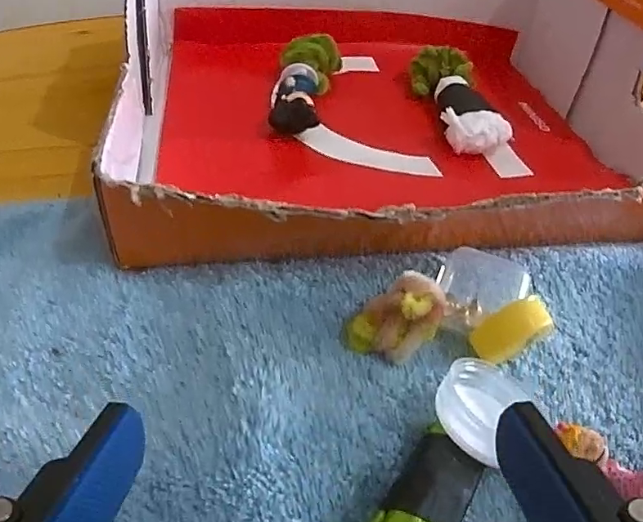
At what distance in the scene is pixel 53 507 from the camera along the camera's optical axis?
6.8 cm

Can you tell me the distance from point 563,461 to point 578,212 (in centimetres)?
13.7

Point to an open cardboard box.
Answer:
(384, 229)

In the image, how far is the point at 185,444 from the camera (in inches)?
5.51

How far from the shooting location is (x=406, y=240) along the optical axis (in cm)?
18.7

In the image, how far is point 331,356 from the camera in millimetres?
168

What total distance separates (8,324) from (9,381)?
0.080 ft

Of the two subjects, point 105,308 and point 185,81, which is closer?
point 105,308

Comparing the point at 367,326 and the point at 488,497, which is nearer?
the point at 488,497

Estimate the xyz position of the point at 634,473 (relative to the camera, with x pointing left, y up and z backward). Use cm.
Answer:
(-10.6, -7.1, -13.5)

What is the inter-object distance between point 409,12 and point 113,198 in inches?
10.43

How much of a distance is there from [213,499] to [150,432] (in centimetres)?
2.9

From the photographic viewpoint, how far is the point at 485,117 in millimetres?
249

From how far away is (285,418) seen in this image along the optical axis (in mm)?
150

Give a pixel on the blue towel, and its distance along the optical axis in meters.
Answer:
(74, 344), 0.157 meters

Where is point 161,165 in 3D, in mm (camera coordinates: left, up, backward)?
(74, 45, -222)

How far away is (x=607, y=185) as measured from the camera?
247 mm

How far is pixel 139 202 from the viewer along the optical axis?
0.490 feet

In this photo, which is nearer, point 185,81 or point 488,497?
point 488,497
